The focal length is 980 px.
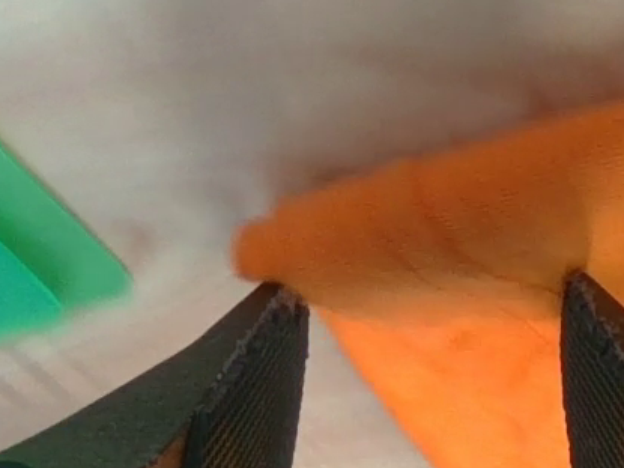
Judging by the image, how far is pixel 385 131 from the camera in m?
0.133

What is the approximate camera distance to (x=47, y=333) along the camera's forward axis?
0.611 ft

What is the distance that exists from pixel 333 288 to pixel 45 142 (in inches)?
1.88

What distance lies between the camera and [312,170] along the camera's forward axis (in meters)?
0.143

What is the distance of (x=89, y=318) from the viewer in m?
0.180

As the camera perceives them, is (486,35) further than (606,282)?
No

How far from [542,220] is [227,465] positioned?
0.210 feet

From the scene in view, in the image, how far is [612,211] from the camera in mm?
132

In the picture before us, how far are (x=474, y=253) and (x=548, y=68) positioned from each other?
0.033m

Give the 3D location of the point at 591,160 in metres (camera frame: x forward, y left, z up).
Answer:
(0.127, -0.038, 0.010)

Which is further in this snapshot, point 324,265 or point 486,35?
point 324,265

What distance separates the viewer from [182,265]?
0.164 meters

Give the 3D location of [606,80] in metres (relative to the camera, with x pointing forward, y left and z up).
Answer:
(0.120, -0.038, 0.020)

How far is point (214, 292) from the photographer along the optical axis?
0.552 ft

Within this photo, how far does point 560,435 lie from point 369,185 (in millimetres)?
69

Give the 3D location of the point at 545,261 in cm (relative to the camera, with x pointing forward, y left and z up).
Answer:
(14.2, -3.5, -0.4)

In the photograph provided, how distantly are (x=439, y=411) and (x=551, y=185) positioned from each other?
0.206 ft

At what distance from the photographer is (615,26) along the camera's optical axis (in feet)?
0.374

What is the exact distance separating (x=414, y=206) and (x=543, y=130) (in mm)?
22

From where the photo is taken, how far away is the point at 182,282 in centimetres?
16.7
